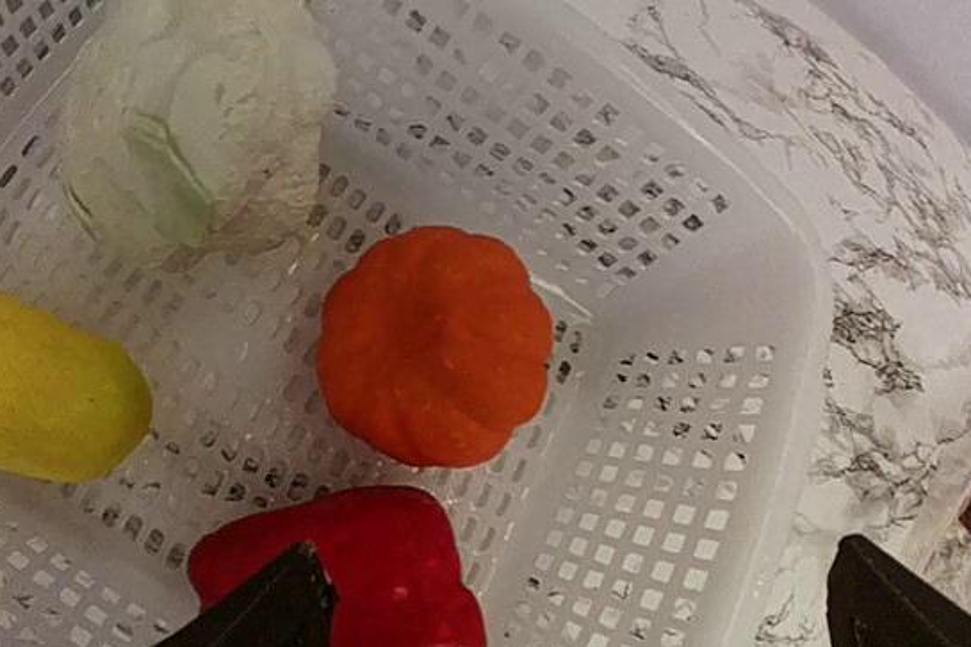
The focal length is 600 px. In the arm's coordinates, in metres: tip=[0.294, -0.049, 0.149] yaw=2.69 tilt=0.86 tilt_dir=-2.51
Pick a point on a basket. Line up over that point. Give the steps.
Basket: at (622, 537)
Going straight down, the gripper lands at: (438, 524)
Error right in the picture: about 0.068 m
Error up in the picture: about -0.009 m
Picture right, in the arm's axes = (cos(yaw), sin(yaw)) = (cos(2.69), sin(2.69)) = (-0.900, 0.436)
Picture up, in the arm's axes = (-sin(yaw), cos(yaw)) = (-0.436, -0.900)
Move = error right * picture right + error up * picture up = 0.068 * (-0.900, 0.436) + (-0.009) * (-0.436, -0.900) = (-0.057, 0.038) m
New position = tip + move = (0.294, -0.049) + (-0.057, 0.038) = (0.237, -0.011) m
Distance to move = sqrt((-0.057)^2 + 0.038^2) = 0.069 m
Lined up before moving (within 0.02 m)? 0.069 >= 0.02, so no
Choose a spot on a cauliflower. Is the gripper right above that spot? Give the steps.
Cauliflower: at (202, 86)
Going straight down, the gripper lands at: (438, 524)
Error right in the picture: about -0.081 m
Error up in the picture: about 0.106 m
Picture right, in the arm's axes = (cos(yaw), sin(yaw)) = (cos(2.69), sin(2.69)) = (-0.900, 0.436)
Picture up, in the arm's axes = (-sin(yaw), cos(yaw)) = (-0.436, -0.900)
Move = error right * picture right + error up * picture up = -0.081 * (-0.900, 0.436) + 0.106 * (-0.436, -0.900) = (0.027, -0.131) m
New position = tip + move = (0.294, -0.049) + (0.027, -0.131) = (0.321, -0.180) m
Distance to move = sqrt(0.027^2 + (-0.131)^2) = 0.134 m
Lined up (within 0.02 m)? 0.134 >= 0.02, so no
